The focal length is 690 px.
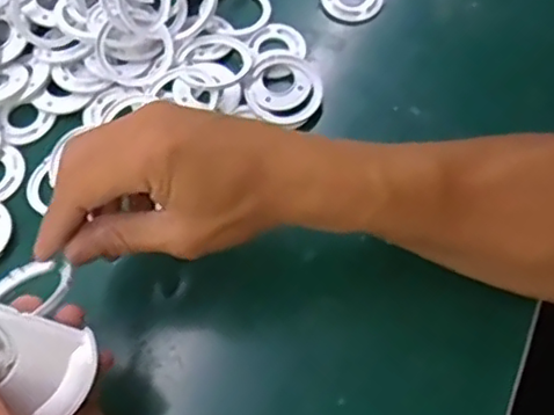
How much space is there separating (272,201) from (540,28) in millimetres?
257

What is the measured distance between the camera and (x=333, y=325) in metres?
0.40

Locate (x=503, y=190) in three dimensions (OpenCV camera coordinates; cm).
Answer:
(11.0, -0.9, 33.9)

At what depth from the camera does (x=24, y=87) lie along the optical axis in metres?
0.45

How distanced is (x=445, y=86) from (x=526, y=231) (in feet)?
0.50

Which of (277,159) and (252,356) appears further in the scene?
(252,356)

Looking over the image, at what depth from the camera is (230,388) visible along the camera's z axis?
0.39 metres

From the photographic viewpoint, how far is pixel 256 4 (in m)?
0.49

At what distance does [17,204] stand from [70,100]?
7.8 cm

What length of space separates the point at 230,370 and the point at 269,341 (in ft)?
0.09

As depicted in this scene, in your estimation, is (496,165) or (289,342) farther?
(289,342)

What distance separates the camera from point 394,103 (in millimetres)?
453

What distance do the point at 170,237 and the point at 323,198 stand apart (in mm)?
74

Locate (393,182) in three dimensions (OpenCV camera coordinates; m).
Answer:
(0.056, -0.013, 0.336)

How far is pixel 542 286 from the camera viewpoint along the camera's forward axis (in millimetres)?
375

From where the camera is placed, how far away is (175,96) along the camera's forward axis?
17.84 inches

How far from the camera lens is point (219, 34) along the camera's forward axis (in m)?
0.47

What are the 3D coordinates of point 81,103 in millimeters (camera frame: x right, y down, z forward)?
(-131, -70, 456)

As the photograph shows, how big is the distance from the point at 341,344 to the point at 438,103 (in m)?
0.18

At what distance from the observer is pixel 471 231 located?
35.1 cm
